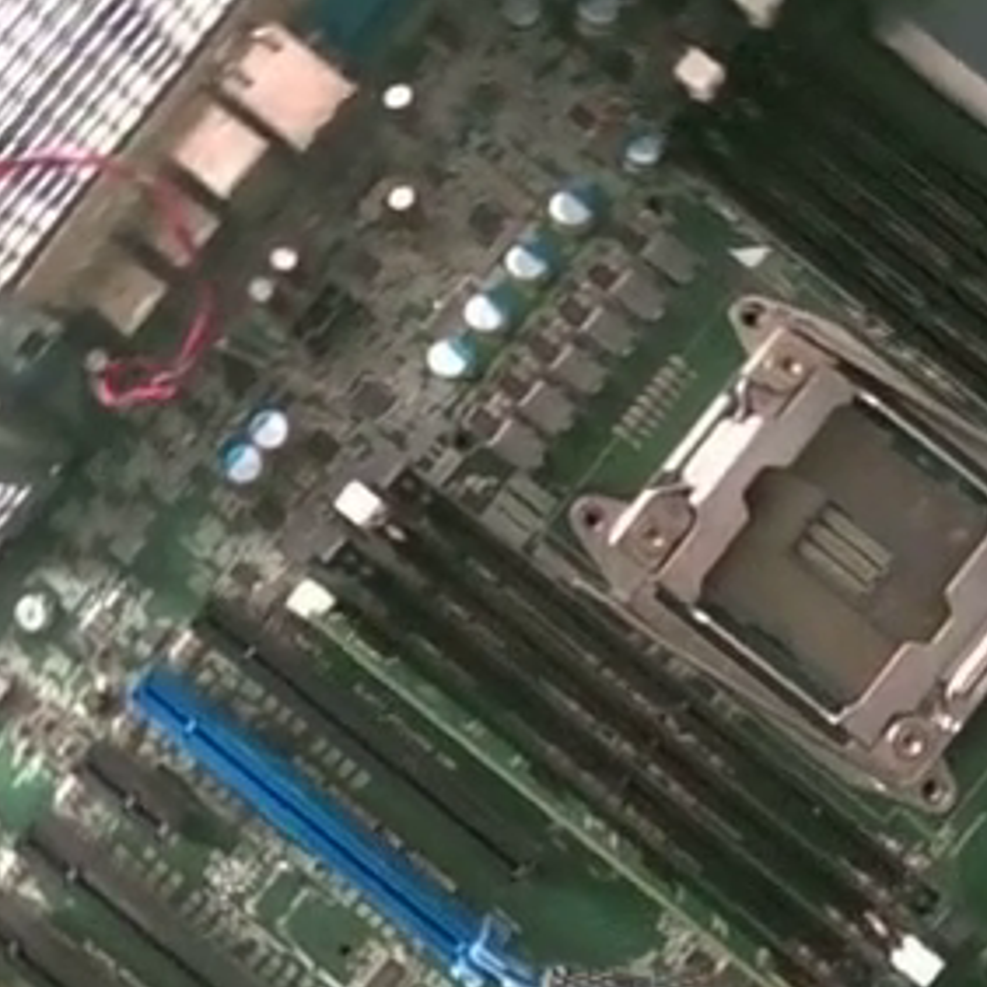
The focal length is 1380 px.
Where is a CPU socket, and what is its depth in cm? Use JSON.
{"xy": [841, 544], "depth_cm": 30.0}
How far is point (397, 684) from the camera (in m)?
0.28
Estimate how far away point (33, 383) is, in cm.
29.7
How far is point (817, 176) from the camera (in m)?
0.30
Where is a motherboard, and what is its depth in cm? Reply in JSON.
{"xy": [694, 540], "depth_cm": 29.4}
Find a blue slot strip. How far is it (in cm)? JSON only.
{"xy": [470, 943], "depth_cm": 29.0}
